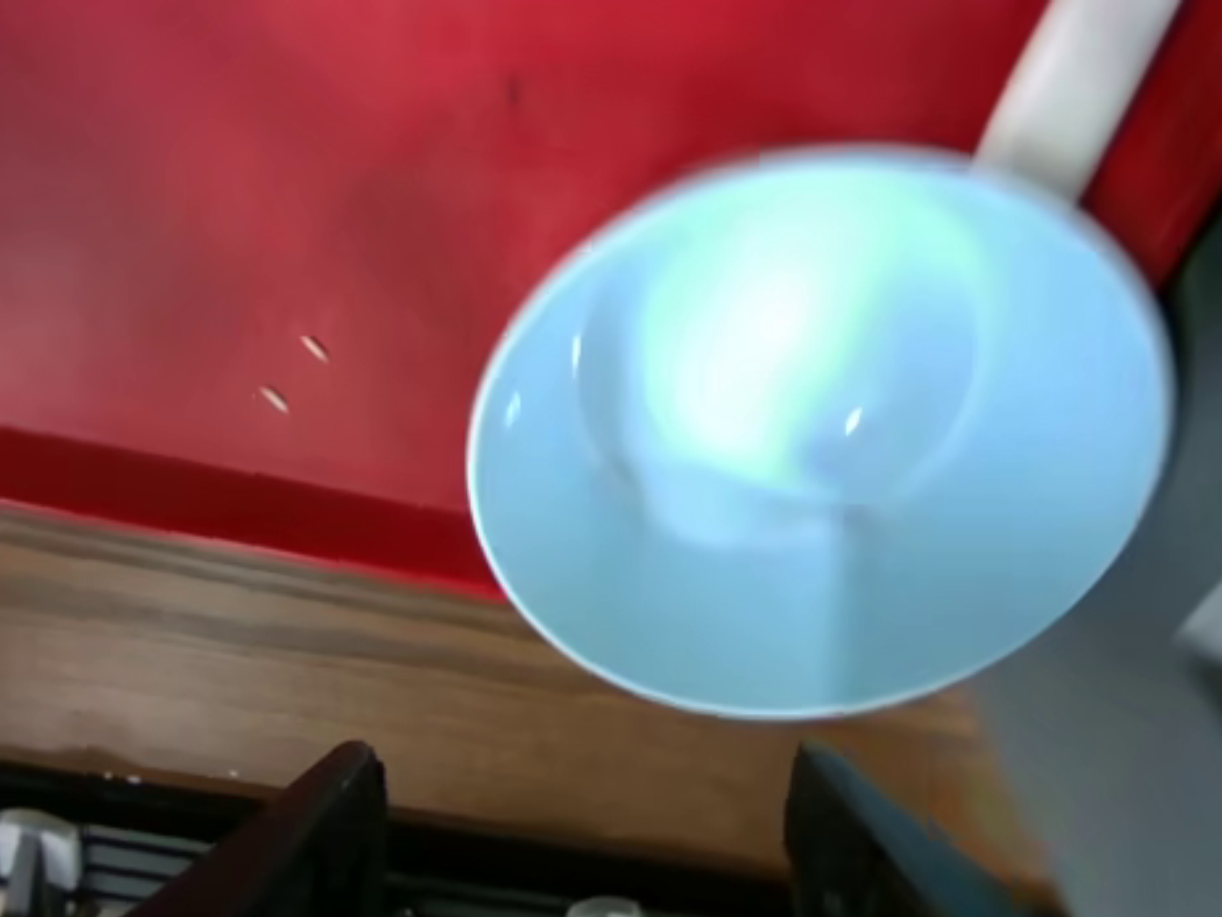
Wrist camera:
Q: Could a parallel gripper set to 6 cm close around the light blue bowl located at 829,432? Answer in JSON.
A: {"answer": false}
Q: What's the z-distance of the light blue bowl located at 829,432 from the camera in centimeters? Answer in JSON.
A: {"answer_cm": 19.3}
